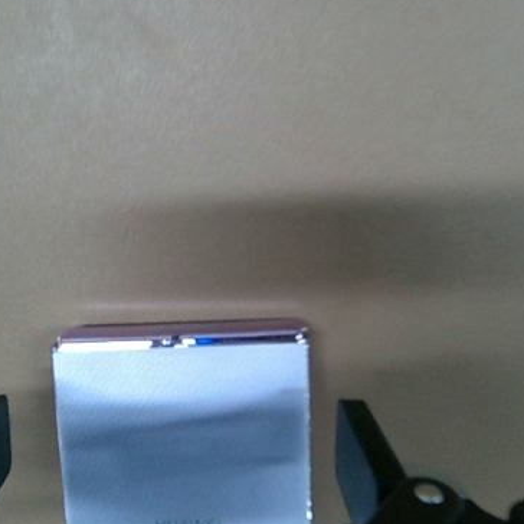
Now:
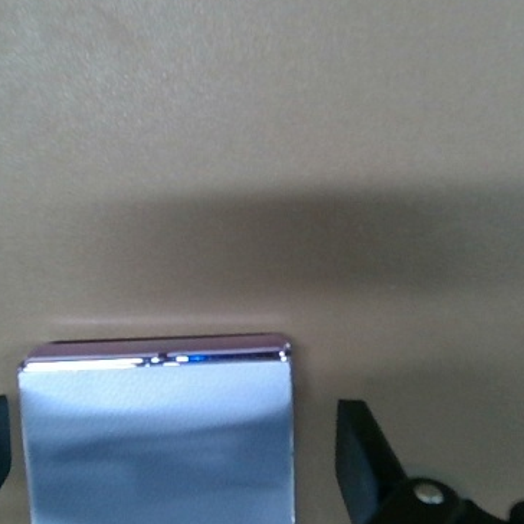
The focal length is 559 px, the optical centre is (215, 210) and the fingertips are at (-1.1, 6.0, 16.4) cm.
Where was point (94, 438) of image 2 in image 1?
[122, 414]
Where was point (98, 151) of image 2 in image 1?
[127, 146]
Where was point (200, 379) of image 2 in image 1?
[223, 360]
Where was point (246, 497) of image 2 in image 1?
[264, 474]
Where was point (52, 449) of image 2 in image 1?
[83, 425]
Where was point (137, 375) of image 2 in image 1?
[163, 355]
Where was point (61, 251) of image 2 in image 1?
[91, 239]
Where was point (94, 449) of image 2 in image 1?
[122, 425]
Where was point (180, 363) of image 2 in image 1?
[204, 345]
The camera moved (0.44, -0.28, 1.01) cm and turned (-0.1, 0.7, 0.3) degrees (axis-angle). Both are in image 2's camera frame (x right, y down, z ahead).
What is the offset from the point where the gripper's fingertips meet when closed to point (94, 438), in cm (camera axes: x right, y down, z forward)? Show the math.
In image 1: (122, 414)
Lens distortion: small
Corrected for the turn = (122, 414) rotated by (0.1, -0.7, -0.3) degrees = (116, 414)
Shift in y = 414 - 438 = -24 px
Pixels from centre = 414 - 210 = 204 px
Depth = (focal length * move down - pixels from centre * move ahead) / shift = (559 * (-0.28) - 204 * 1.01) / (-24) = (-156.52 - 206.04) / (-24) = -362.56 / (-24) = 15.1 cm
Right of the camera = (x - centre x) * depth / focal length = (94 - 215) * 15.1 / 559 = -3.3 cm
Down from the camera = (y - centre y) * depth / focal length = (438 - 210) * 15.1 / 559 = 6.2 cm
Offset = (right, down, depth) - fingertips = (-3.3, 6.2, 15.1) - (-1.1, 6.0, 16.4) = (-2.2, 0.2, -1.3) cm
Is that point where the fingertips would close? maybe
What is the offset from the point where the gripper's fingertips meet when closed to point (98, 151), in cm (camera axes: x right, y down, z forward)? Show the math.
In image 1: (127, 146)
Lens distortion: small
Corrected for the turn = (127, 146) rotated by (0.1, -0.7, -0.3) degrees = (120, 145)
Shift in x = 120 - 98 = 22 px
Pixels from centre = 120 - 215 = -95 px
Depth = (focal length * move right - pixels from centre * move ahead) / shift = (559 * 0.44 - (-95) * 1.01) / 22 = (245.96 - (-95.95)) / 22 = 341.91 / 22 = 15.5 cm
Right of the camera = (x - centre x) * depth / focal length = (98 - 215) * 15.5 / 559 = -3.2 cm
Down from the camera = (y - centre y) * depth / focal length = (151 - 210) * 15.5 / 559 = -1.6 cm
Offset = (right, down, depth) - fingertips = (-3.2, -1.6, 15.5) - (-1.1, 6.0, 16.4) = (-2.1, -7.6, -0.9) cm
Is that point where the fingertips would close? no
